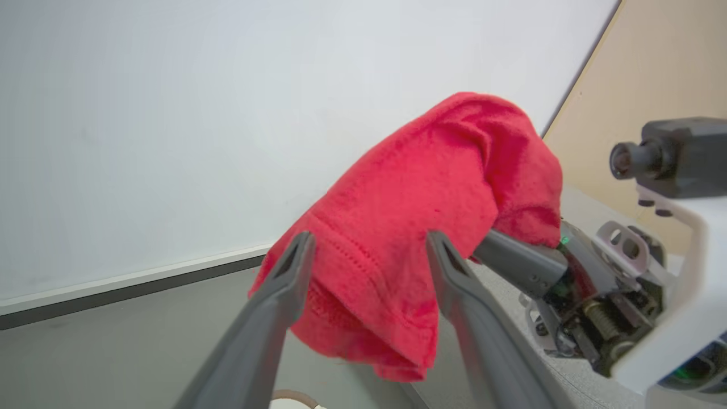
[request] From the camera's point of view, which is nearer: the point at x=258, y=66 or the point at x=288, y=305?
[reply] The point at x=288, y=305 sits closer.
[request] Estimate depth: the point at x=570, y=90.
[reply] Maybe 1412 millimetres.
[request] Distance of the point at x=118, y=384 relative to the point at x=160, y=107?
[reply] ~494 millimetres
